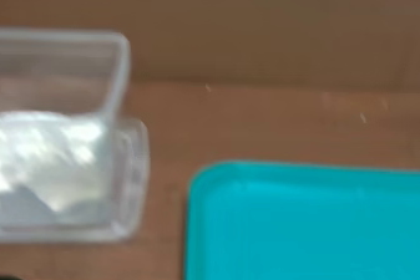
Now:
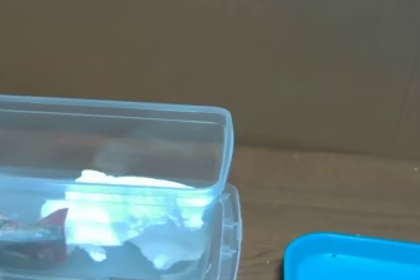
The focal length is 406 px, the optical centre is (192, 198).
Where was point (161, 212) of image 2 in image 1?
[49, 148]
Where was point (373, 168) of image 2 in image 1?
[285, 98]
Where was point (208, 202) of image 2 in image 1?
[100, 133]
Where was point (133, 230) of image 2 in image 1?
[23, 172]
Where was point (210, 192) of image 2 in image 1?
[99, 121]
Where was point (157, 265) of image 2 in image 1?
[54, 208]
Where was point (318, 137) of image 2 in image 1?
[231, 69]
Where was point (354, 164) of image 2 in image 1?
[267, 95]
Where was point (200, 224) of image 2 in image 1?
[92, 161]
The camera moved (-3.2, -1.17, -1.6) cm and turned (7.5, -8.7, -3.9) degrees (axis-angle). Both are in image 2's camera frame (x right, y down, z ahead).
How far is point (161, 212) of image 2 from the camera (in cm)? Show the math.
In image 1: (49, 148)
Lens distortion: small
With the camera's turn undone = (49, 148) rotated by (-7.5, 8.7, 3.9) degrees = (118, 195)
Parallax in x = 118 - 161 = -43 px
Pixels from centre = 118 - 192 = -74 px
Depth = (focal length * move right - pixels from centre * move ahead) / parallax = (406 * (-3.2) - (-74) * (-1.6)) / (-43) = (-1299.2 - 118.4) / (-43) = -1417.6 / (-43) = 33.0 cm
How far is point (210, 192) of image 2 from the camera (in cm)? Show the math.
In image 1: (99, 121)
Lens distortion: small
With the camera's turn undone = (99, 121) rotated by (-7.5, 8.7, 3.9) degrees = (167, 172)
Parallax in x = 167 - 210 = -43 px
Pixels from centre = 167 - 192 = -25 px
Depth = (focal length * move right - pixels from centre * move ahead) / parallax = (406 * (-3.2) - (-25) * (-1.6)) / (-43) = (-1299.2 - 40) / (-43) = -1339.2 / (-43) = 31.1 cm
